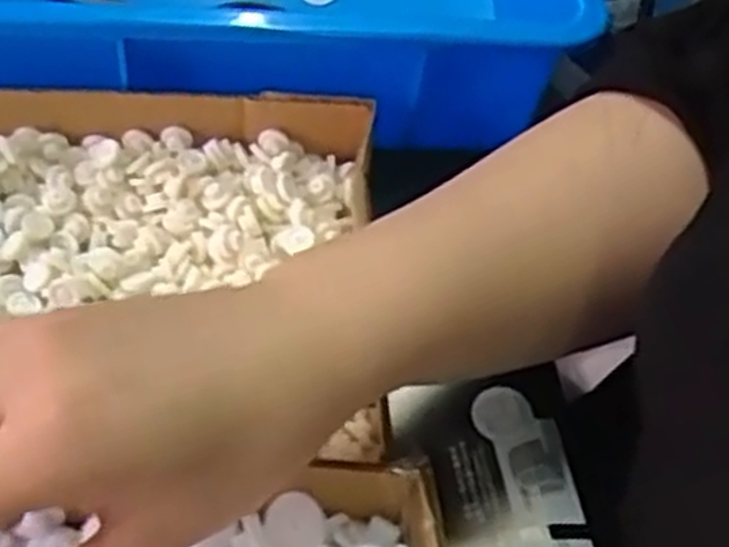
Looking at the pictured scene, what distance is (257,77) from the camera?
416 millimetres

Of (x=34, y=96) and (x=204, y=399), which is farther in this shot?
(x=34, y=96)

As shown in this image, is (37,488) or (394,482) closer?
(37,488)

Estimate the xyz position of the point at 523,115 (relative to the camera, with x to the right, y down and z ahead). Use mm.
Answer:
(74, -74, 463)

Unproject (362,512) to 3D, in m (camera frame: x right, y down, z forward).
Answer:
(-0.001, 0.081, 0.348)

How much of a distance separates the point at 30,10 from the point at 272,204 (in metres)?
0.13

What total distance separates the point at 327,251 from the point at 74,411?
0.11 m

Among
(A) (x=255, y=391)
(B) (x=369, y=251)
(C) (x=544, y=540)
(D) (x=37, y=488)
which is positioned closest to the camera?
(D) (x=37, y=488)

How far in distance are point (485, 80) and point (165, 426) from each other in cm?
23.9

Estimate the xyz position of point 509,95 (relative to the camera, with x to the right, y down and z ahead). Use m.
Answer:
(0.065, -0.080, 0.444)

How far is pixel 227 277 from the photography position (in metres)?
0.41

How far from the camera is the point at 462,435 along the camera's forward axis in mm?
401

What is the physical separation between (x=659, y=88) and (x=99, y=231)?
23.4 cm

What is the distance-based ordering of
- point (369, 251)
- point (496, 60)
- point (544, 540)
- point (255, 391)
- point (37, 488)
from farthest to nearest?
1. point (496, 60)
2. point (544, 540)
3. point (369, 251)
4. point (255, 391)
5. point (37, 488)

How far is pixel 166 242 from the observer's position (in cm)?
41.7

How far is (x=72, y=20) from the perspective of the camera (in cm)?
38.8

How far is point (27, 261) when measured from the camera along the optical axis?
0.41 metres

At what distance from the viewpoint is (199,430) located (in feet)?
0.86

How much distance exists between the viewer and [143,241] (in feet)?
1.37

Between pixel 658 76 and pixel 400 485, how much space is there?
17.0 centimetres

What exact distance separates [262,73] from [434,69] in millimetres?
73

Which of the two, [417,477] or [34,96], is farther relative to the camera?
[34,96]

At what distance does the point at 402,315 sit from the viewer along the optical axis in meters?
0.30
